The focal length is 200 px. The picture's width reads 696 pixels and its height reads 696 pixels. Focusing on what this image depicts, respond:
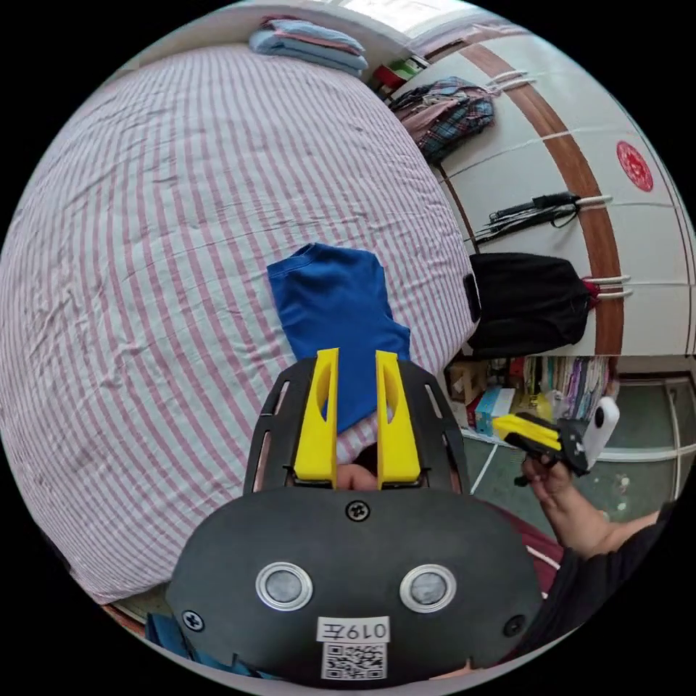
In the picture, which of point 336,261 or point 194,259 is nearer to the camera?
point 194,259

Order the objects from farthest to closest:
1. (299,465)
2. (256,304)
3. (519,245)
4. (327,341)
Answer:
(519,245)
(327,341)
(256,304)
(299,465)

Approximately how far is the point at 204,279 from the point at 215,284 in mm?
23

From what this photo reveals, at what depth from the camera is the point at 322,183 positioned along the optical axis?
1.361 feet

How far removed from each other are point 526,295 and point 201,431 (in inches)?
68.15

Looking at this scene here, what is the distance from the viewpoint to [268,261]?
1.162ft

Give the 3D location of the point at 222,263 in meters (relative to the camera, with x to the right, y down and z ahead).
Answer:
(-0.232, -0.162, 0.303)

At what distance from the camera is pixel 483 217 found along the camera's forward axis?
1129 mm

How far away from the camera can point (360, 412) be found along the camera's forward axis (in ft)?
1.44

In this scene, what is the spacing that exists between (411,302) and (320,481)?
582mm

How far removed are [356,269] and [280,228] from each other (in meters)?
0.19

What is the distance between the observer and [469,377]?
1.76 metres

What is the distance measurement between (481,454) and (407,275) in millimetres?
2043

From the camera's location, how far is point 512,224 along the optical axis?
3.183ft

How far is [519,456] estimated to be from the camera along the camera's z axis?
139.6cm

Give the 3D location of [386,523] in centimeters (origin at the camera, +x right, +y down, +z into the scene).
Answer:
(1.0, 4.6, 4.3)

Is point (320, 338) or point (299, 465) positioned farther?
point (320, 338)

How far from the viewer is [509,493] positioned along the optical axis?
116.5 centimetres

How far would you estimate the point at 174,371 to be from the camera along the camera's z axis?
26.2cm

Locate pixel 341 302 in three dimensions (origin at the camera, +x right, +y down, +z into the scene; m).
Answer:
(-0.020, -0.107, 0.422)

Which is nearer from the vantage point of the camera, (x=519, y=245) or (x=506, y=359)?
(x=519, y=245)

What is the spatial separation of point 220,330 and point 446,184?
184.5 cm

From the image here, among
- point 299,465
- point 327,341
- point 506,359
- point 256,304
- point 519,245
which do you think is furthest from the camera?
point 506,359
